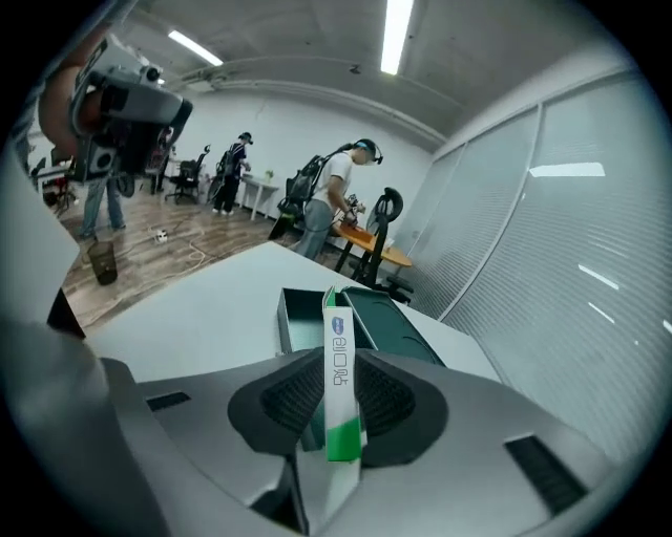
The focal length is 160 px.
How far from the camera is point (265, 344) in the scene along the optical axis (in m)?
0.250

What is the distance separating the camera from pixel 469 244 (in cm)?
97.2

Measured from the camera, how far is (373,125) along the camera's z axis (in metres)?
2.523

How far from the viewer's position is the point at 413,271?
1752 mm

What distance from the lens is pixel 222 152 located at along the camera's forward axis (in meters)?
2.929

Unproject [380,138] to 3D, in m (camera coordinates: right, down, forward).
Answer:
(0.865, -2.666, 2.616)

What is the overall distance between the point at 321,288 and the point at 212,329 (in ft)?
1.046

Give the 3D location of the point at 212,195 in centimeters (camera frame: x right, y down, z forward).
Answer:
(-277.9, -166.5, 279.6)

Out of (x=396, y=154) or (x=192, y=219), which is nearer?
(x=192, y=219)

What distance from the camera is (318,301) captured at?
1.174 feet

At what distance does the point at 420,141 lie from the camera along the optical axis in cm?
249.3

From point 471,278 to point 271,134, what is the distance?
14.612 feet

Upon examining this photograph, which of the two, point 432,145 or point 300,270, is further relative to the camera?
point 432,145

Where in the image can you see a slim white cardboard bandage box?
[339,377]

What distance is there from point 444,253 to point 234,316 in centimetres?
155.3

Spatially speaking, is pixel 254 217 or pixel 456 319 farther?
pixel 254 217

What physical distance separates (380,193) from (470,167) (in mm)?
1958

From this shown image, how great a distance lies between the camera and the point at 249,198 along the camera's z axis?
3507mm
